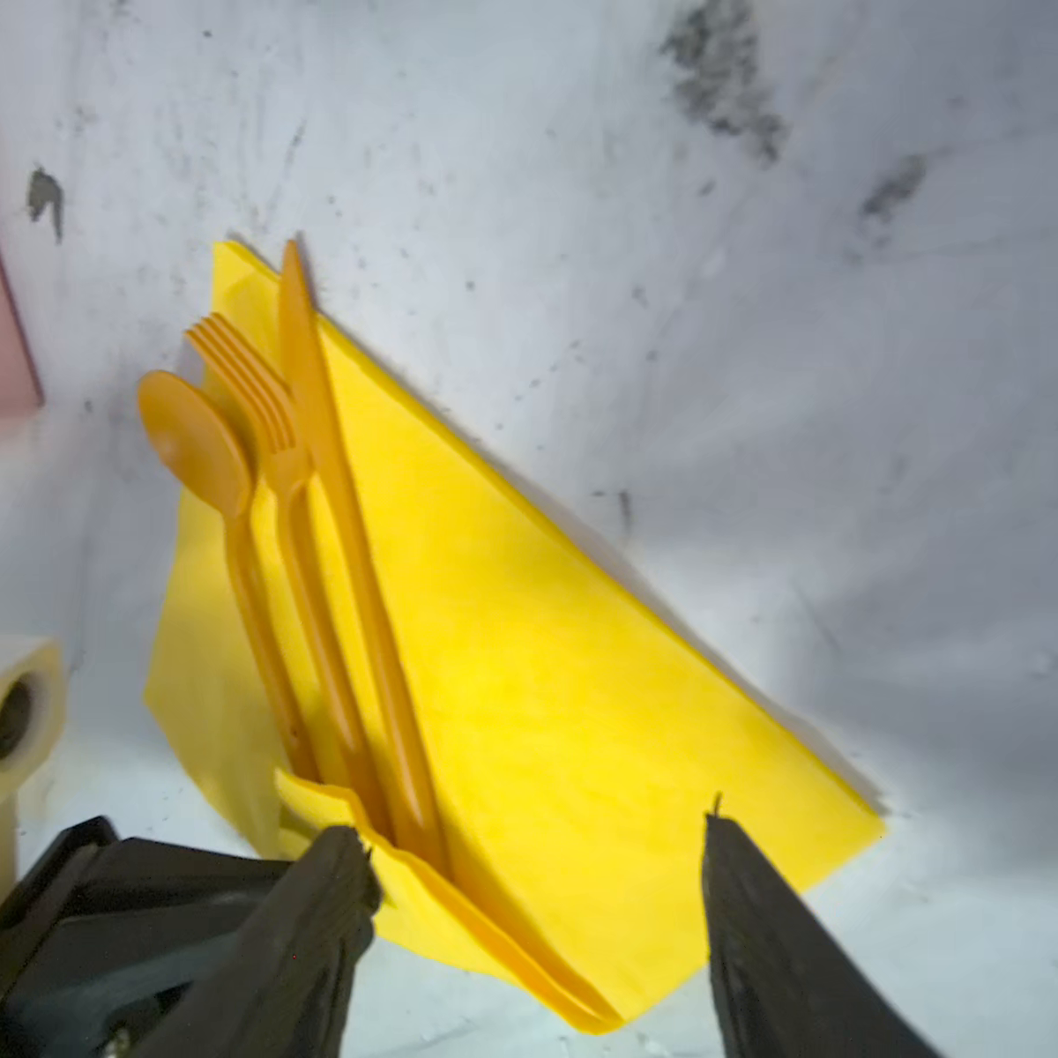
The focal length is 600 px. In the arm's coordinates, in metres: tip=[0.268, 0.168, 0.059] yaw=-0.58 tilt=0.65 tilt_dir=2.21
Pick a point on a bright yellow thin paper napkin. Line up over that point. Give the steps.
Bright yellow thin paper napkin: at (588, 733)
Spot straight below the gripper: (627, 722)
Offset right in the picture ≈ -0.009 m
Offset up in the picture ≈ -0.006 m
Picture right, in the arm's axes = (cos(yaw), sin(yaw)) = (cos(-0.58), sin(-0.58)) = (0.836, -0.548)
Picture up, in the arm's axes = (-sin(yaw), cos(yaw)) = (0.548, 0.836)
Move = offset right * picture right + offset up * picture up = -0.009 * (0.836, -0.548) + (-0.006) * (0.548, 0.836) = (-0.011, 0.000) m
Goal = tip + move = (0.268, 0.168) + (-0.011, 0.000) = (0.257, 0.168) m
Distance to move = sqrt((-0.011)^2 + 0.000^2) = 0.011 m
Lined up to begin with (within 0.02 m)? 0.011 < 0.02, so yes
